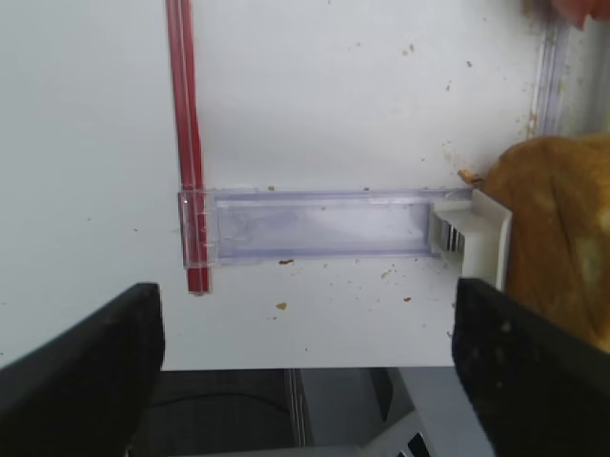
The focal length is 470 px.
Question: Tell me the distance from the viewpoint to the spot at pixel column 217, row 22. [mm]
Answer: Its depth is about 204mm.

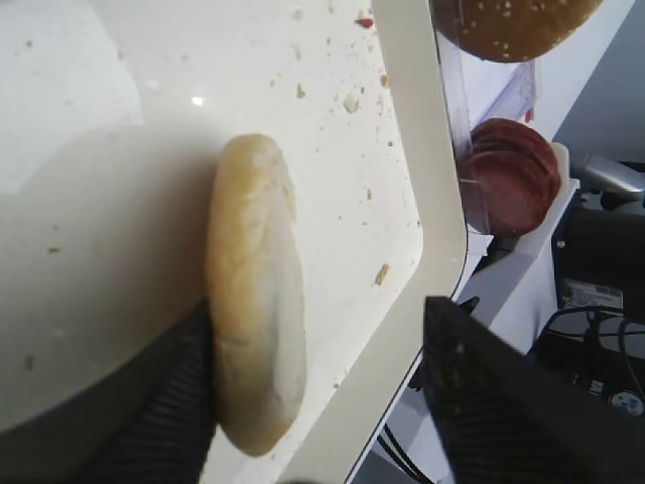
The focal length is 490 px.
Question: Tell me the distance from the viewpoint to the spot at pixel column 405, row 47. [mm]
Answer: Its depth is about 228mm.

